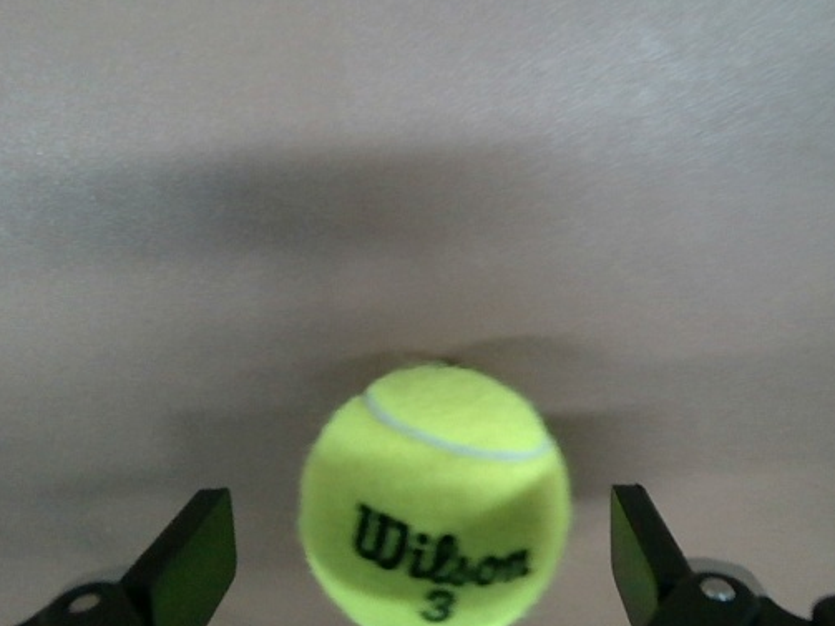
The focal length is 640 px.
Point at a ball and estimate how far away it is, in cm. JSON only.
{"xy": [437, 507], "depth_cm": 13.9}
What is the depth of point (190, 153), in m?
0.184
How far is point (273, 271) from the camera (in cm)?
19.0
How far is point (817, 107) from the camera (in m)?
0.177
